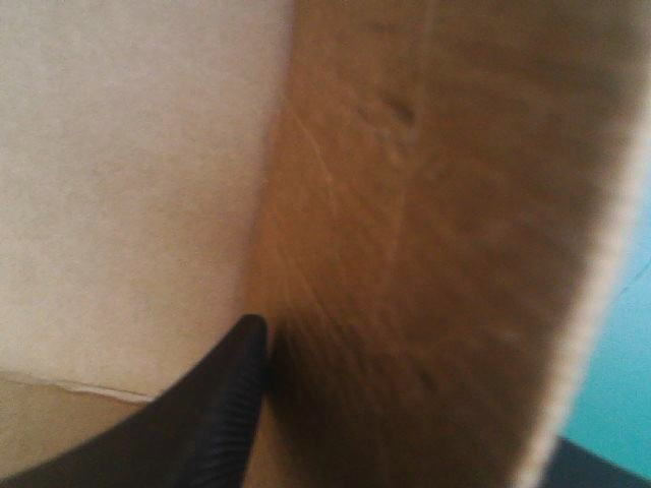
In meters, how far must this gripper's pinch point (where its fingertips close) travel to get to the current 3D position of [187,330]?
0.071

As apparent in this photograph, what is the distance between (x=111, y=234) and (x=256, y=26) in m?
0.079

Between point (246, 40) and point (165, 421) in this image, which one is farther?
point (246, 40)

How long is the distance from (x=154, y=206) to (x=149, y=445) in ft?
0.336

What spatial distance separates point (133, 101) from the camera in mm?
149

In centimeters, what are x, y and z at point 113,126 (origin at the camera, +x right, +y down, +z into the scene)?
(-6.3, -2.8, 15.1)

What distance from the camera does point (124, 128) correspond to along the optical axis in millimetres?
152

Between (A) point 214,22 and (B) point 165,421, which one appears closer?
(B) point 165,421

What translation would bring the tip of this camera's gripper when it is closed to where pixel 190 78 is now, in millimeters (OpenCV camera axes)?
(-40, -74, 25)

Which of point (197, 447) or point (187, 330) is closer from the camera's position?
point (197, 447)

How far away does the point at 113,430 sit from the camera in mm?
71

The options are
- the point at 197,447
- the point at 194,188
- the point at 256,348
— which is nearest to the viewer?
the point at 197,447

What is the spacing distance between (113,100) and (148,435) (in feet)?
0.357

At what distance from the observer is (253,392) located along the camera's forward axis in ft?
0.354

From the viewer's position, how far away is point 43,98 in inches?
5.85

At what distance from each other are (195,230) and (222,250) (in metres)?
0.011

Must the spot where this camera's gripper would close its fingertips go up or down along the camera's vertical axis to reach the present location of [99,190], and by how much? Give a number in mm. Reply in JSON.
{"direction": "up", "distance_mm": 41}

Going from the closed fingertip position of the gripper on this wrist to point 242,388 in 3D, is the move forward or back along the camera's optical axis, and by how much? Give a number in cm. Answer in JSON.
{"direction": "back", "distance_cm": 2.5}

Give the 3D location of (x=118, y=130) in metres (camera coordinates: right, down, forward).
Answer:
(-0.062, -0.027, 0.152)

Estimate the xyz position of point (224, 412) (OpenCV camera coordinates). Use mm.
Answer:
(-17, 32, 83)

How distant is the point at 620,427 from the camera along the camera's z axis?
0.190m

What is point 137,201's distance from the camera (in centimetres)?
15.9

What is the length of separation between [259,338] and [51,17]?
0.107m

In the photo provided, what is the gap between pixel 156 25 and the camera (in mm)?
143

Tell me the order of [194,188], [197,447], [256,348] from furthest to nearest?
[194,188] > [256,348] > [197,447]

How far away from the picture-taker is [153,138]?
15.3 cm
